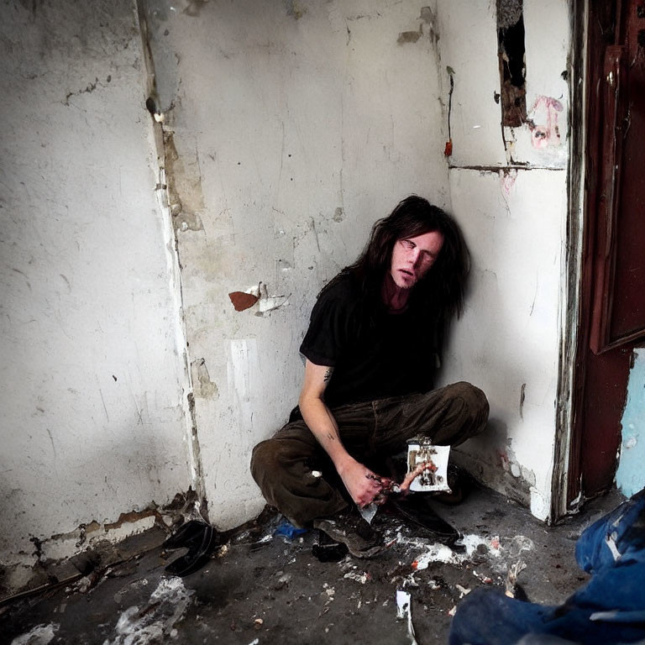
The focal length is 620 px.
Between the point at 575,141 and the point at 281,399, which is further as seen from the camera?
the point at 281,399

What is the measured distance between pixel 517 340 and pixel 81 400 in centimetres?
170

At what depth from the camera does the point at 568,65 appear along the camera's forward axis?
201cm

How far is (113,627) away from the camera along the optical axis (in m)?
2.19

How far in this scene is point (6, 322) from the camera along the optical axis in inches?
82.4

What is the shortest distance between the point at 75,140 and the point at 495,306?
1.71m

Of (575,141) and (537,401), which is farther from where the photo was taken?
(537,401)

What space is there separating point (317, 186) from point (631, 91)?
45.0 inches

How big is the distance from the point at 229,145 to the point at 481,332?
4.27ft

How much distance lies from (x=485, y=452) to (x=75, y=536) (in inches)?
69.4

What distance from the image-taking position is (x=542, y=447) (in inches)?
98.3

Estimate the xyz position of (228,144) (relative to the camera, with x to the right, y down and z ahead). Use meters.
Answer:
(-0.34, -0.65, 2.24)

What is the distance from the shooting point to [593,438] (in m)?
2.52

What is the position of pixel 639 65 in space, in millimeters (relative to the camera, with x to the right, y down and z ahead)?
(1039, -844, 2029)

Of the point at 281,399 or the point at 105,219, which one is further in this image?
the point at 281,399

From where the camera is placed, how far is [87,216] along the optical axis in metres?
2.14

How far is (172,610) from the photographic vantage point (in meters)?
2.24

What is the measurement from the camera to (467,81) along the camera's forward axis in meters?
2.42

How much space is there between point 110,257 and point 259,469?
98 centimetres

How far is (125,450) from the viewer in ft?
7.93

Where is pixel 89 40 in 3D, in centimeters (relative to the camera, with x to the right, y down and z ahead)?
(-76, -92, 201)
